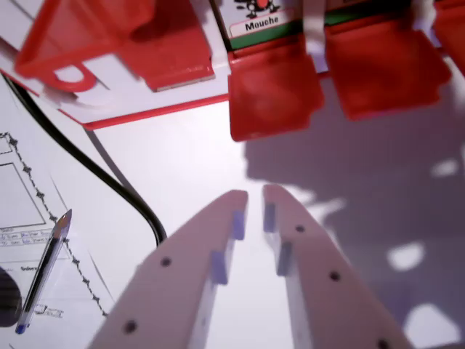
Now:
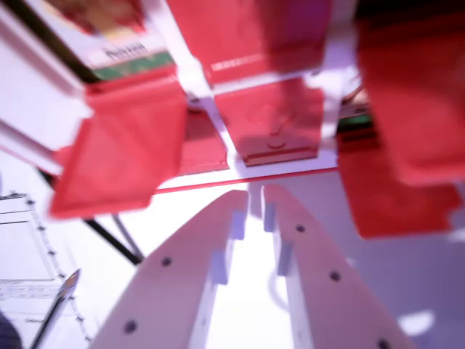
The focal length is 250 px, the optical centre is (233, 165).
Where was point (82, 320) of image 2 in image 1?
[78, 262]
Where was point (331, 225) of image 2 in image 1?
[319, 142]
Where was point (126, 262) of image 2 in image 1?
[118, 196]
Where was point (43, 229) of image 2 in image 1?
[29, 170]
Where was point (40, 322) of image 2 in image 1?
[35, 269]
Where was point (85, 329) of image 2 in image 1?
[82, 271]
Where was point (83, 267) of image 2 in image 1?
[73, 207]
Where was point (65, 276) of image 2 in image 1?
[56, 218]
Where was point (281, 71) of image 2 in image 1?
out of view
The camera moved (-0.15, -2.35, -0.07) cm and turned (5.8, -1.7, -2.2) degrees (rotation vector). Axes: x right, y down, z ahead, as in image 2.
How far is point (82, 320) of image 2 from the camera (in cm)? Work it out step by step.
Match in image 1: (78, 262)
Lens distortion: small
Without the rotation = (78, 262) rotated by (-5.8, 1.7, 2.2) degrees = (77, 284)
Parallax in y = 284 - 320 = -36 px
Pixels from centre = 284 - 165 = 119 px
Depth = (focal length × move down - pixels from centre × move ahead) / parallax = (250 × (-2.35) - 119 × (-0.07)) / (-36) = (-587.5 - (-8.33)) / (-36) = -579.17 / (-36) = 16.1 cm
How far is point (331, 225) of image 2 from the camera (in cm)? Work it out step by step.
Match in image 1: (319, 142)
Lens distortion: small
Without the rotation = (319, 142) rotated by (-5.8, 1.7, 2.2) degrees = (327, 171)
Parallax in y = 171 - 225 = -54 px
Pixels from centre = 171 - 165 = 6 px
Depth = (focal length × move down - pixels from centre × move ahead) / parallax = (250 × (-2.35) - 6 × (-0.07)) / (-54) = (-587.5 - (-0.42)) / (-54) = -587.08 / (-54) = 10.9 cm
